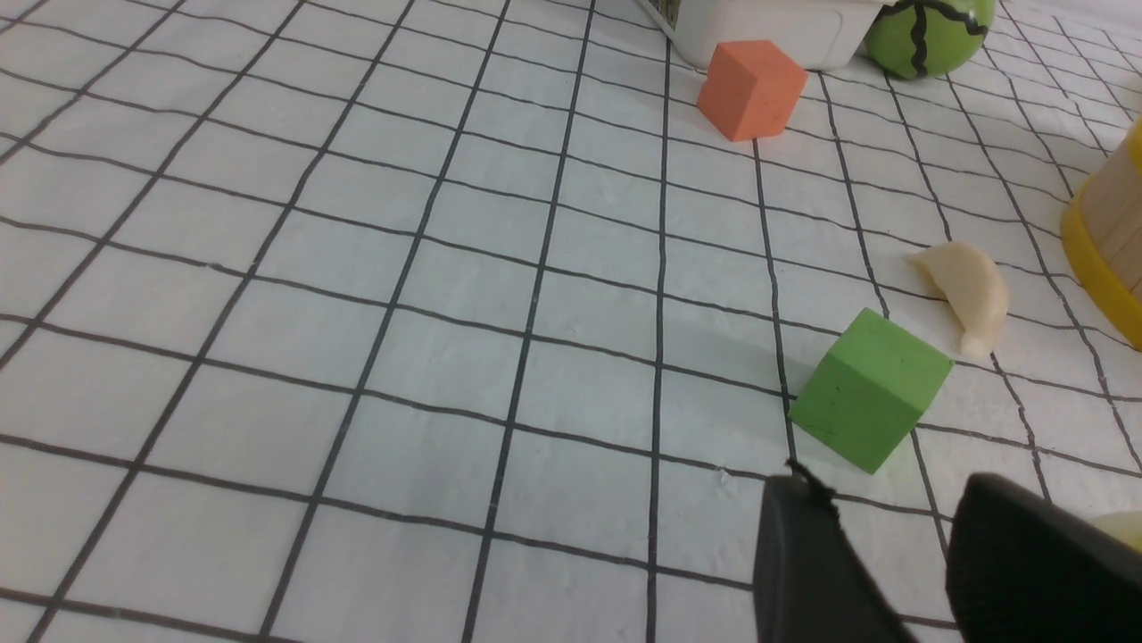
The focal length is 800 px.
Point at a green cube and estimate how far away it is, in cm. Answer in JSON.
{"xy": [874, 385], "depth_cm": 26.3}
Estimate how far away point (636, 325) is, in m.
0.310
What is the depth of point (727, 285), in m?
0.340
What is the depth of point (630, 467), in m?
0.261
